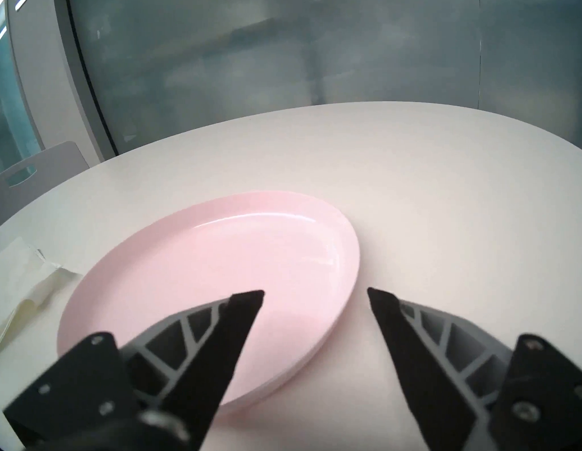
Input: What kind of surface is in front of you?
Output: It is a smooth white tabletop with a rounded edge.
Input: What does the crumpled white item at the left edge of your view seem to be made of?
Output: It seems to be made of thin paper or tissue.
Input: So which is further, the plate at (x=230, y=260) or pixel (x=153, y=370)?
Output: the plate at (x=230, y=260)
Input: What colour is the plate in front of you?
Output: The plate is light pink.
Input: Looking at this photo, is pixel (x=72, y=327) or pixel (x=146, y=178) farther from where the picture was taken?
Output: pixel (x=146, y=178)
